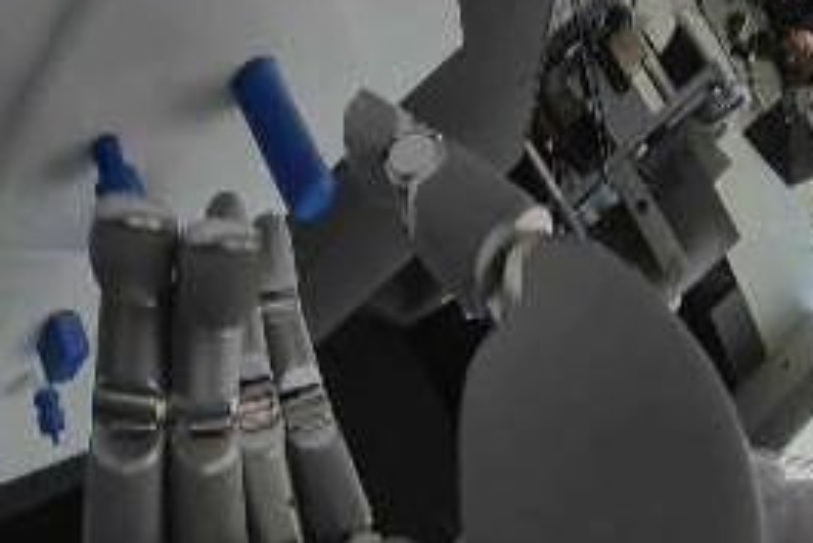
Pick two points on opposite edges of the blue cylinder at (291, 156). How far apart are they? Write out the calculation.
True span ≈ 4.5 cm
Opposite edges: (246, 65), (321, 215)
Span in pixels = √((321 − 246)² + (215 − 65)²) = 168 px
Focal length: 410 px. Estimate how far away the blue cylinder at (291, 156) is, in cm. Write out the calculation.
Depth = focal length × true span / span in pixels = 410 × 4.5 / 168 = 11.0 cm
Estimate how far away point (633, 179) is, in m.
1.025
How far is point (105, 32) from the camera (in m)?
0.075
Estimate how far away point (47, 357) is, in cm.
13.4
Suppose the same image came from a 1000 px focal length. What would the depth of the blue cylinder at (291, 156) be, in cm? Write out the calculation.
Depth = focal length × true span / span in pixels = 1000 × 4.5 / 168 = 26.8 cm
